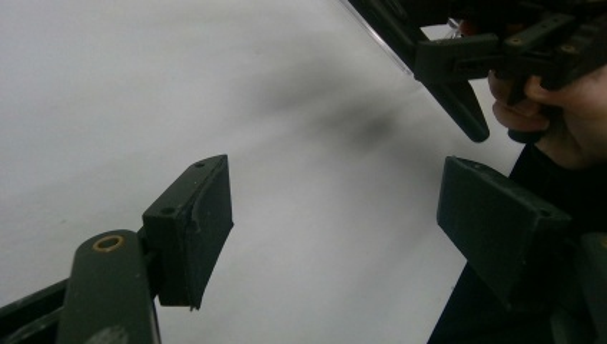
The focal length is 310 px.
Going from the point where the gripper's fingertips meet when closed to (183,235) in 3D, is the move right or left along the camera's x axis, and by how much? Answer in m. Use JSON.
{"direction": "left", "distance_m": 0.036}

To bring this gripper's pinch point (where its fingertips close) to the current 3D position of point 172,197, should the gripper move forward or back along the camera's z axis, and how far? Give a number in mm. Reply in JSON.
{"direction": "back", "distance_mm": 40}

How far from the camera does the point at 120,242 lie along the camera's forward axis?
2.59 inches

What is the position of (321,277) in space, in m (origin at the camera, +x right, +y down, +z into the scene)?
(0.012, 0.066, 0.192)

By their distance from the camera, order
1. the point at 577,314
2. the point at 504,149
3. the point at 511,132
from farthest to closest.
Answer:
the point at 504,149 > the point at 511,132 > the point at 577,314

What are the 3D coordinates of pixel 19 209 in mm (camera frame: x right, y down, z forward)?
(-129, 18, 141)

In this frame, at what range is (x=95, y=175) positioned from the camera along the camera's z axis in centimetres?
16.1

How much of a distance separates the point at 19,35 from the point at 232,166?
0.469ft

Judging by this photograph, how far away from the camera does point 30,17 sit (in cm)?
18.6

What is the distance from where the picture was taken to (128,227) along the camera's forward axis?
0.157m

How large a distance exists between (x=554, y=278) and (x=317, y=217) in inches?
5.98

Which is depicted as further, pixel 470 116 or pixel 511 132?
pixel 511 132

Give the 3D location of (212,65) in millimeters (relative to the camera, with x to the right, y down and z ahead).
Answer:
(-67, -80, 233)

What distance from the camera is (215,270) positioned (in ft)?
0.545

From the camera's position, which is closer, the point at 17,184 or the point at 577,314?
the point at 577,314

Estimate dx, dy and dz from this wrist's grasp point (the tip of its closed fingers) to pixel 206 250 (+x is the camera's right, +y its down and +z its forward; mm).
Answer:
(-35, 13, -34)

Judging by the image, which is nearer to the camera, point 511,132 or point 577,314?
point 577,314

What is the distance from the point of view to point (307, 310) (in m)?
0.178

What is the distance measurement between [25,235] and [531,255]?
0.188 metres

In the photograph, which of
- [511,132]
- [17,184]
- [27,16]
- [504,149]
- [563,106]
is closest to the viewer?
[17,184]

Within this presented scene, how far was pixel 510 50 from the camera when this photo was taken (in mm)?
158

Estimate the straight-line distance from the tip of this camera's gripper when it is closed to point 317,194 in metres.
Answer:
0.108

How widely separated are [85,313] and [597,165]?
1.096 feet

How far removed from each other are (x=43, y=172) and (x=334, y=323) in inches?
6.85

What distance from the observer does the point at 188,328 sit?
148 mm

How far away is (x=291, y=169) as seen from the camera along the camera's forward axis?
0.220 meters

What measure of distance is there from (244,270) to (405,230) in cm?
13.5
